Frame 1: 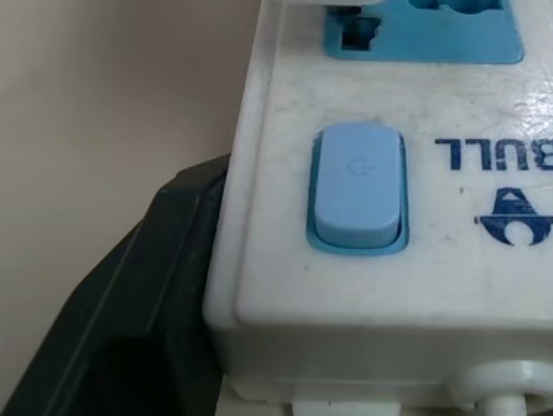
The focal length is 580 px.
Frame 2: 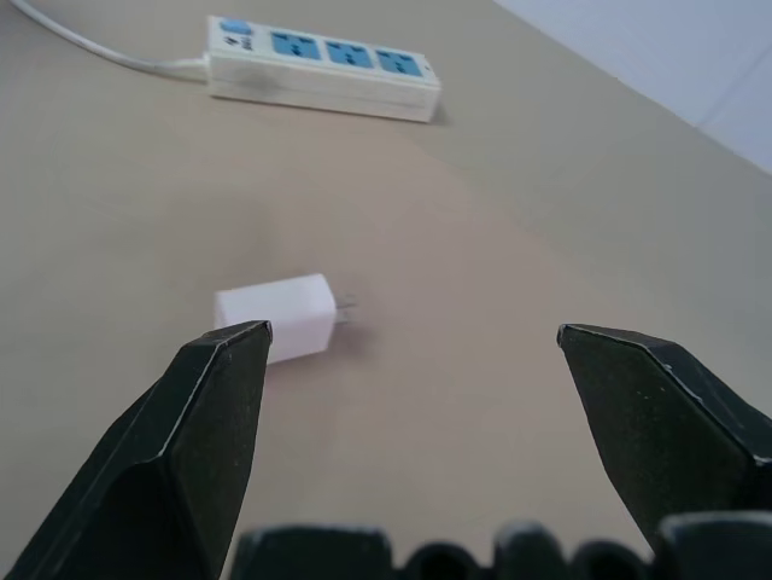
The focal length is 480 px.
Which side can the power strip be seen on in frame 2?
left
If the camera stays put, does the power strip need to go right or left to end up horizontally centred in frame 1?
left
